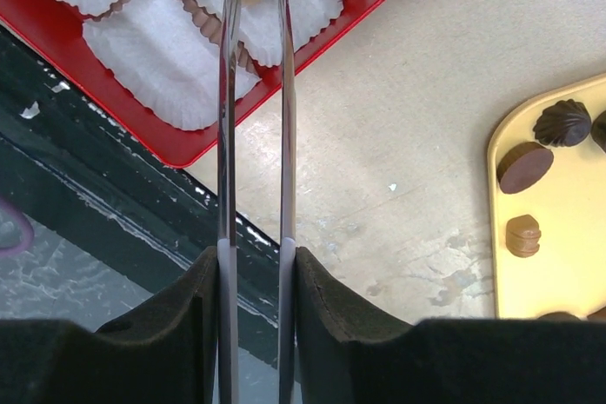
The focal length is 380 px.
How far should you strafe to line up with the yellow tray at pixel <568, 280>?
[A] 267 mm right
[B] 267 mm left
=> A
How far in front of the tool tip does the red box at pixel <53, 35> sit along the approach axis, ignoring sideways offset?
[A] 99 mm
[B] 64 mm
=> A
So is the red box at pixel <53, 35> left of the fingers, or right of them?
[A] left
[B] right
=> A
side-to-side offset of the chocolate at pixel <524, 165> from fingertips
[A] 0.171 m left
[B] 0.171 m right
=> B
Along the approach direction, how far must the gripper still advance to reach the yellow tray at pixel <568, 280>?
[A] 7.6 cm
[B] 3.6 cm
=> A
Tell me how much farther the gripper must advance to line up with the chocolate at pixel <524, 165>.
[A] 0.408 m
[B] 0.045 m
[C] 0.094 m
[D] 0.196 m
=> C
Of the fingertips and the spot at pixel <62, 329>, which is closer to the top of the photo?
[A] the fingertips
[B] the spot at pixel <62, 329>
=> A
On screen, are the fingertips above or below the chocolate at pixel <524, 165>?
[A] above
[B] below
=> B
